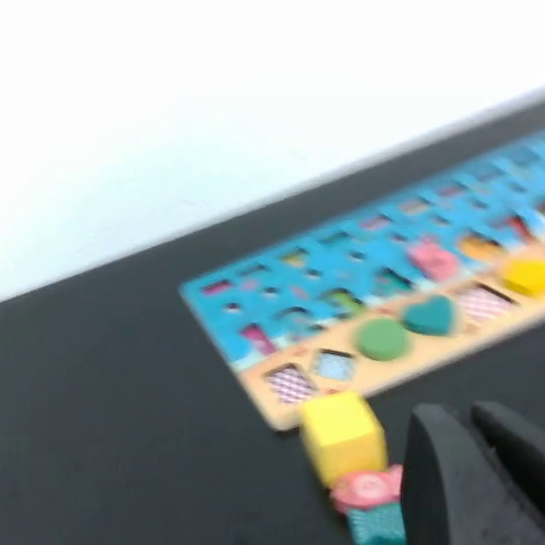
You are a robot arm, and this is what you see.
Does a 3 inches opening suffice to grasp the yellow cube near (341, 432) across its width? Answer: yes
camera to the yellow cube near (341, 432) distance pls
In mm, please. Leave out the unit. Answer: 388
